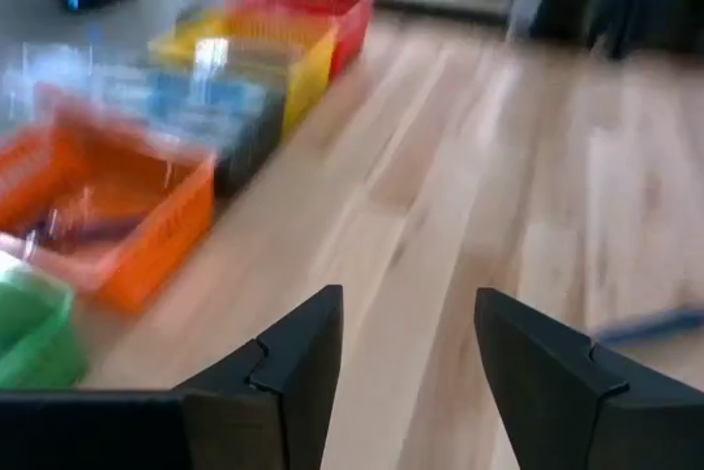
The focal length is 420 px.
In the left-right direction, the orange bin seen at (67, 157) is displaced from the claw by 24.9cm left.
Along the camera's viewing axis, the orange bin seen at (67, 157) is 32.6cm out.
